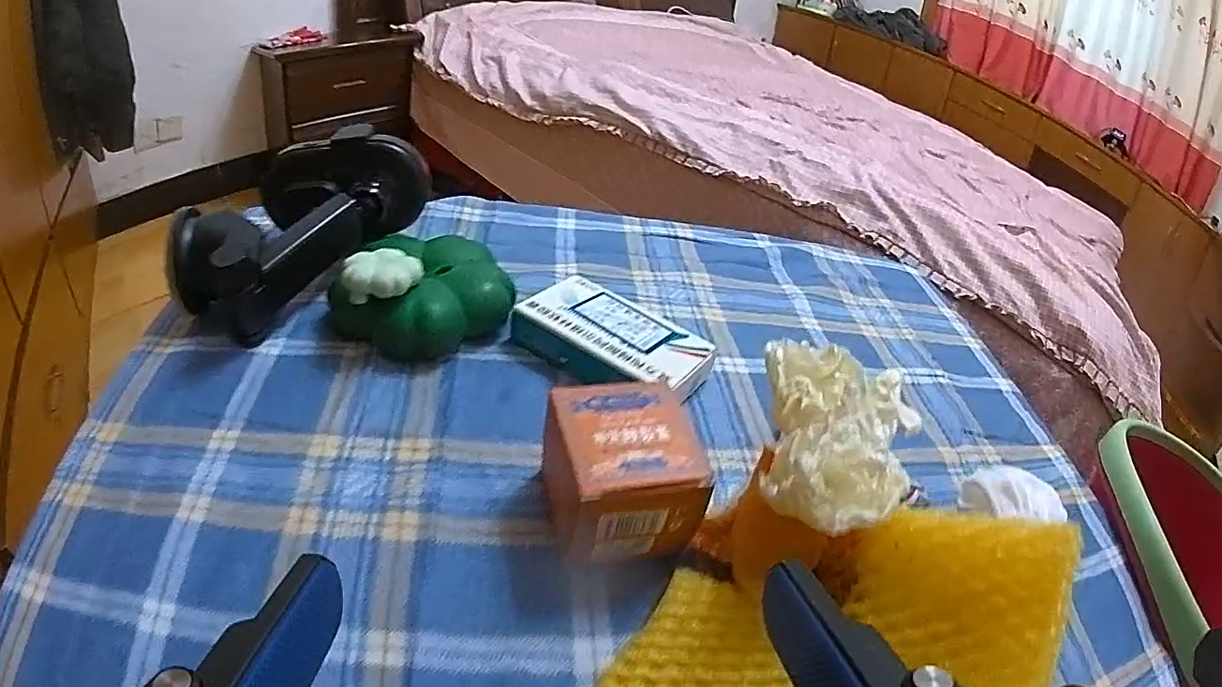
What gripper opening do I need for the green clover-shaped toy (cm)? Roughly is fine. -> 9 cm
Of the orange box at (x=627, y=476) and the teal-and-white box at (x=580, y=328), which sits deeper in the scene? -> the teal-and-white box
